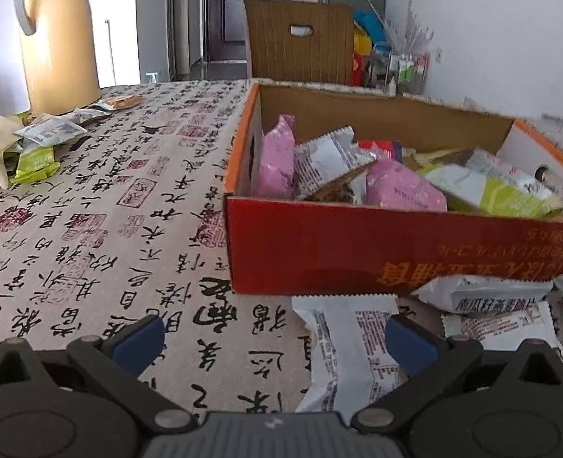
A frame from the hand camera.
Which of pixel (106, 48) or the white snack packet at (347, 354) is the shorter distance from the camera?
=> The white snack packet at (347, 354)
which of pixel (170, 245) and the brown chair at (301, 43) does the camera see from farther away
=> The brown chair at (301, 43)
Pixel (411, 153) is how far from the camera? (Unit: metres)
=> 0.378 m
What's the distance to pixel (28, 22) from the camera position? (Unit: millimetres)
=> 351 mm
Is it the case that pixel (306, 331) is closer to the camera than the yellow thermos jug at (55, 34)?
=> Yes
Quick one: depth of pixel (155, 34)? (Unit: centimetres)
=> 253.2 cm
